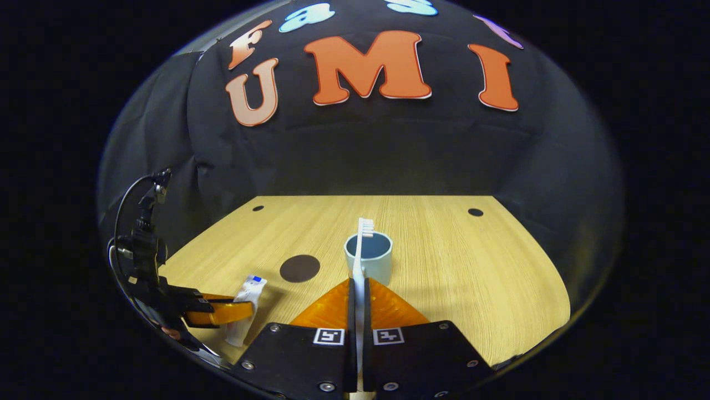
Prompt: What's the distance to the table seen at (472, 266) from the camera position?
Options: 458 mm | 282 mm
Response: 282 mm

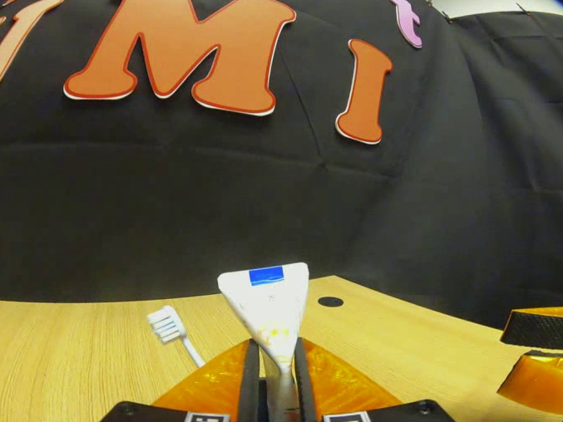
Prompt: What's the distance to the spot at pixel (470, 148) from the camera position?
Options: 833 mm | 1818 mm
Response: 833 mm

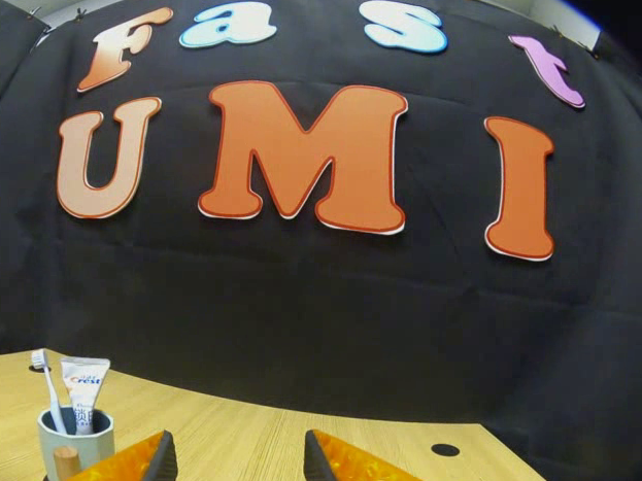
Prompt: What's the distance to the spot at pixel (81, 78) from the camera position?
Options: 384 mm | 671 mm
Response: 671 mm

